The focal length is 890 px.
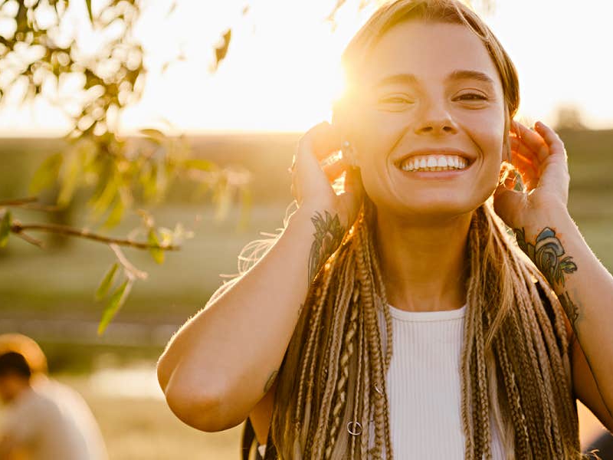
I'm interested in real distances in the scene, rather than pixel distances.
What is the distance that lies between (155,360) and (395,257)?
13.6 meters

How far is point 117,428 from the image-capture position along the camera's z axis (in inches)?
378

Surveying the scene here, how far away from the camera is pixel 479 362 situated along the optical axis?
219cm

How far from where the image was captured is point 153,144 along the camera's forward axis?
9.21 feet

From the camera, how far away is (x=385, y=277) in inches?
93.1

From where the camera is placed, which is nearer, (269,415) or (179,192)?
(269,415)

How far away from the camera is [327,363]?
2.18 m

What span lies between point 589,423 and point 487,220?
4.11ft

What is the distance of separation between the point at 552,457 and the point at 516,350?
269mm

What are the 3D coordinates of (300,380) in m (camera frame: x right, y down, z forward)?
(-0.01, 0.36, 2.17)

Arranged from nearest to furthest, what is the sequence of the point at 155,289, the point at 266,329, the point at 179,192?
the point at 266,329 → the point at 155,289 → the point at 179,192

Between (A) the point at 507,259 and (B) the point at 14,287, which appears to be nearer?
(A) the point at 507,259

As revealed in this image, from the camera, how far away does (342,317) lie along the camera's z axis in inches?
87.8

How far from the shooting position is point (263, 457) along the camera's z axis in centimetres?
220

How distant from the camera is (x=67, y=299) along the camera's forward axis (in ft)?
79.6

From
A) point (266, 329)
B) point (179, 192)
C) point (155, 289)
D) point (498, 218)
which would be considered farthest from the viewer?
point (179, 192)

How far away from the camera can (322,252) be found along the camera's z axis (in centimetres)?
223

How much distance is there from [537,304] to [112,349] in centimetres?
1556

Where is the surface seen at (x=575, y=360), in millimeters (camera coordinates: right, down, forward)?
(683, 332, 2261)

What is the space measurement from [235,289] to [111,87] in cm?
80

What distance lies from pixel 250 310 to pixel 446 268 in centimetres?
57

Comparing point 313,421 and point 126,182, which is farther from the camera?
point 126,182

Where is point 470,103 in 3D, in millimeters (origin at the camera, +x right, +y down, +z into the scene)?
(396, -305, 2159)
